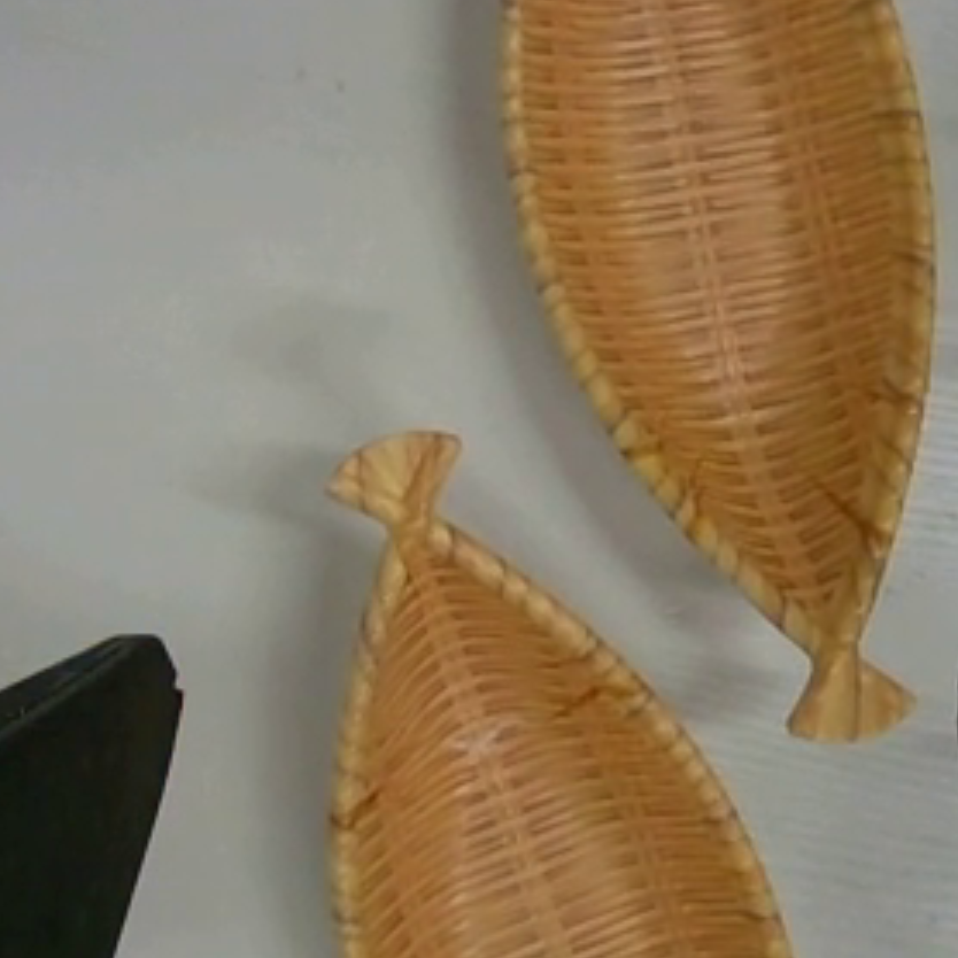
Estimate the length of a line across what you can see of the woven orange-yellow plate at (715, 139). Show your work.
Real size ≈ 10.5 cm
Edge pixels: (524, 241), (928, 174)
Size in pixels = sqrt((928 - 524)^2 + (241 - 174)^2) = 410 px
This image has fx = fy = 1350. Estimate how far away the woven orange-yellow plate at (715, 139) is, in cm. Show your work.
Distance from the camera = focal length * real size / size in pixels = 1350 * 10.5 / 410 = 34.6 cm
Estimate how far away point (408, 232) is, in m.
0.348
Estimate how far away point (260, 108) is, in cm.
34.1
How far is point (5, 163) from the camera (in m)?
0.330
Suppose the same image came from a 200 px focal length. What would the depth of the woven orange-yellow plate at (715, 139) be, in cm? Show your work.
Distance from the camera = focal length * real size / size in pixels = 200 * 10.5 / 410 = 5.1 cm
